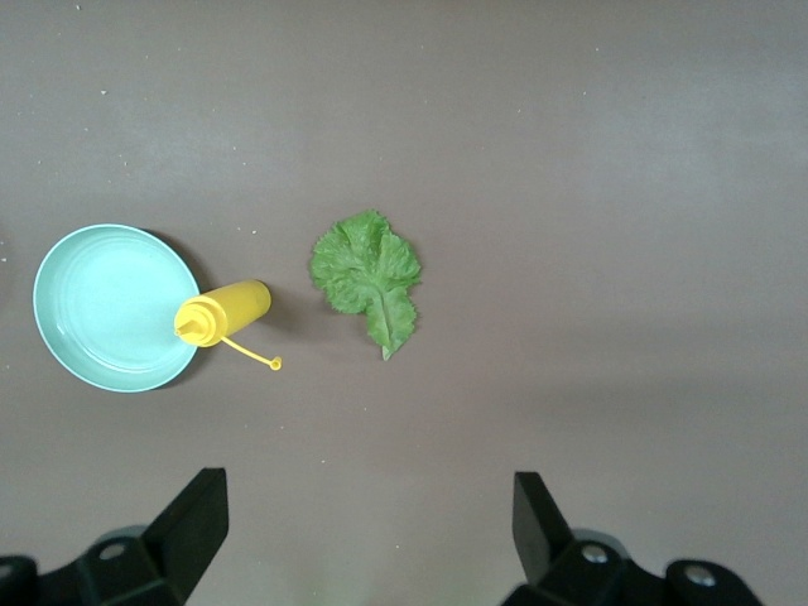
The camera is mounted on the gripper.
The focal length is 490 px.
Prompt: Which of right or left would make the claim 'the yellow squeeze bottle at (220, 312) isn't on the gripper's ___' a lie, judging by the camera view?
Response: Left.

Prompt: Suppose the lens faces north horizontally: is the yellow squeeze bottle at (220, 312) more to the west or east of the image centre?
Response: West.

